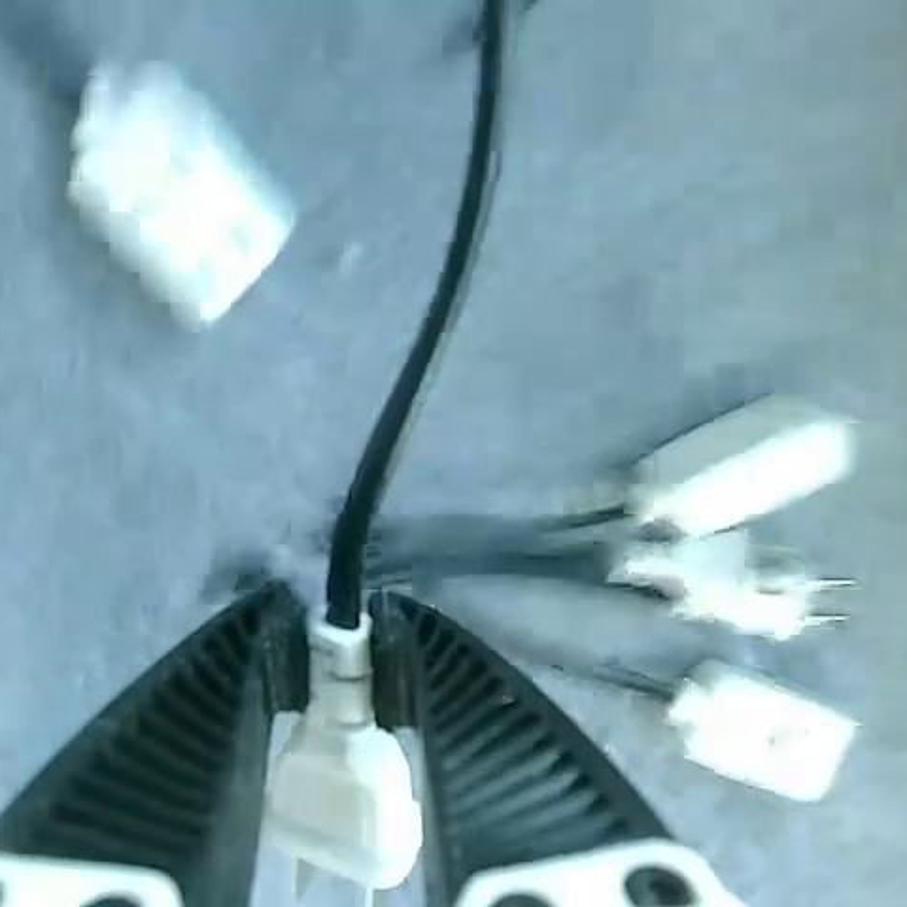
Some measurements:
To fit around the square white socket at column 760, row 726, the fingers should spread 33 mm.
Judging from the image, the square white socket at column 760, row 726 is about 56 mm long.
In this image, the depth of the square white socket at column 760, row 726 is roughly 266 mm.
